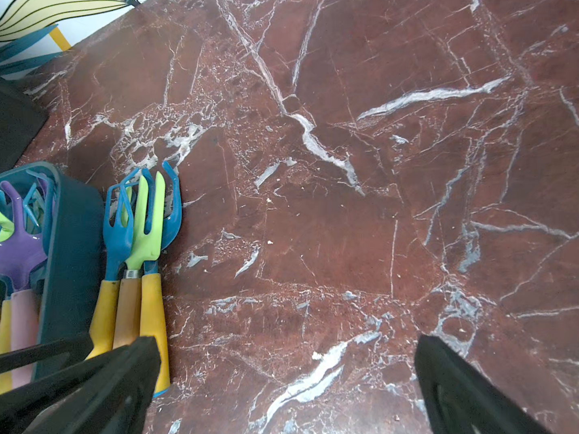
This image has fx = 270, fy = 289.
Question: Which way is the yellow handle at (x=153, y=317) from the fingertips, left or right, and how far? Use a full sentence.
Answer: Laterally, the yellow handle at (x=153, y=317) lies away from the gripper tips by 131 millimetres left.

Question: how far in front of the tool tip is the yellow handle at (x=153, y=317), along the approach
Use a full sentence.
Answer: Depth-wise, along the approach, the yellow handle at (x=153, y=317) lies in front of the fingers by 125 millimetres.

